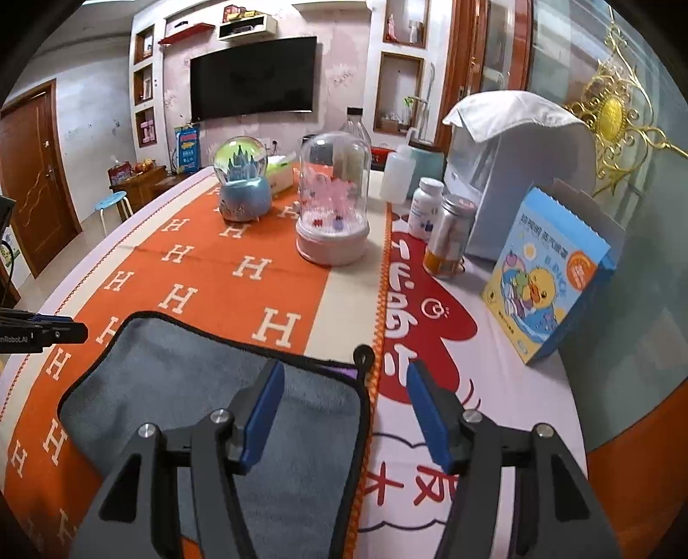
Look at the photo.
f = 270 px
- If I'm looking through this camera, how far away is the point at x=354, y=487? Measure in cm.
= 15.0
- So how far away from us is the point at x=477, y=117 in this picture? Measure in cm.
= 26.7
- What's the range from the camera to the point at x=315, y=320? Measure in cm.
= 29.0
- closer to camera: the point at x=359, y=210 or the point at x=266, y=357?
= point at x=266, y=357
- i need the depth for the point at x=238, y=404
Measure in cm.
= 8.0
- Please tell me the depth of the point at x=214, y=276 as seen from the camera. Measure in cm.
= 33.1
